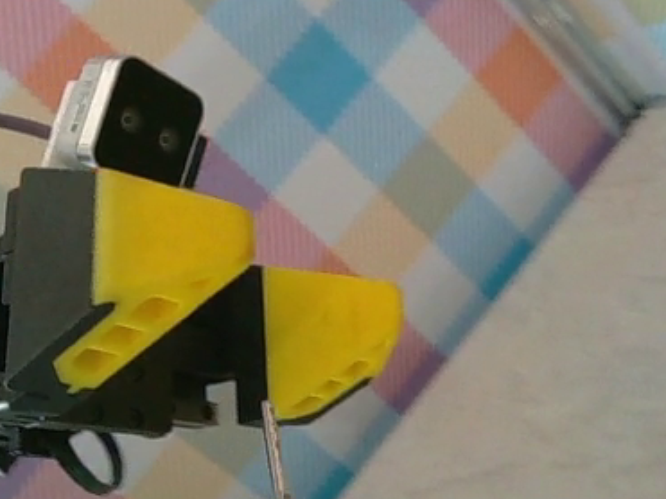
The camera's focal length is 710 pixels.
Give me the range from the camera to the surface at (x=121, y=306). No need to be exact. Spell it out.
Answer: six inches
Distance of the surface at (x=571, y=36) from the lens? No need to be exact. Spell it out.
Answer: thirty-four inches
How far do you reckon the surface at (x=184, y=201) is from the surface at (x=420, y=420)? No need to be exact. Spell it out.
Answer: twenty-three inches
is the surface at (x=411, y=367) nearer to camera compared to the surface at (x=184, y=201)
Answer: no
what is distance of the surface at (x=420, y=420) to the camera
No need to be exact. Spell it out.
Answer: twenty-eight inches
